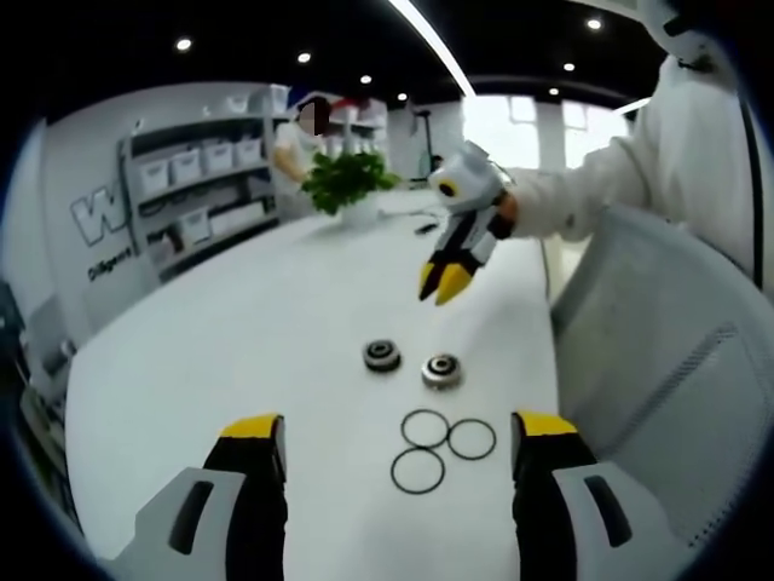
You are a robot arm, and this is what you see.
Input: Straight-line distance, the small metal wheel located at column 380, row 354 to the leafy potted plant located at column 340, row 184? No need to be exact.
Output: approx 70cm
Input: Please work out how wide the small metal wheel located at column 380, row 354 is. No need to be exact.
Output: Just about 4cm.
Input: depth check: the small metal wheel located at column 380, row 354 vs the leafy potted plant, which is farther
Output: I think the leafy potted plant.
